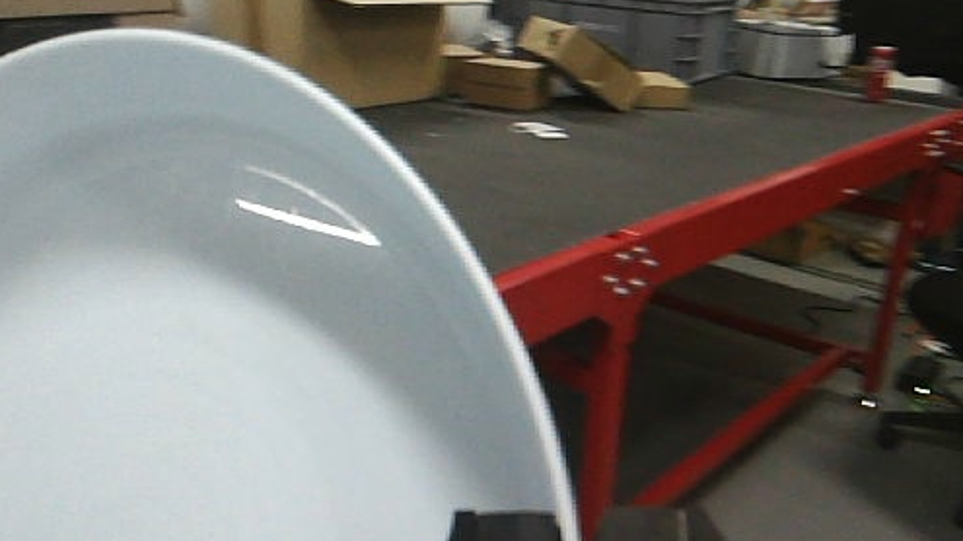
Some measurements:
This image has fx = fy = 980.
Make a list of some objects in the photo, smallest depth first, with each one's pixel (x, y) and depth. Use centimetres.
1. cardboard box: [510, 84]; 200.3 cm
2. cardboard box: [578, 55]; 202.6 cm
3. cardboard box: [454, 57]; 203.9 cm
4. cardboard box: [658, 90]; 219.4 cm

